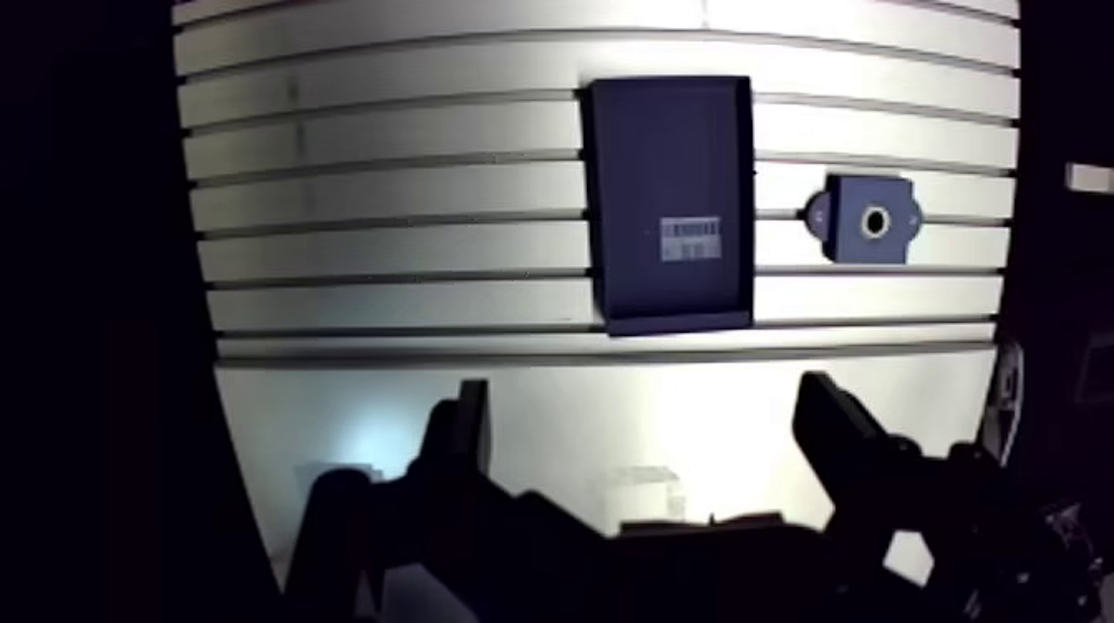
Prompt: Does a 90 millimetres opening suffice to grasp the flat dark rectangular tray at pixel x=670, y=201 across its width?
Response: No.

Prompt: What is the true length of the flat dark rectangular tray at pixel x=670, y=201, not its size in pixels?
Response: 209 millimetres.

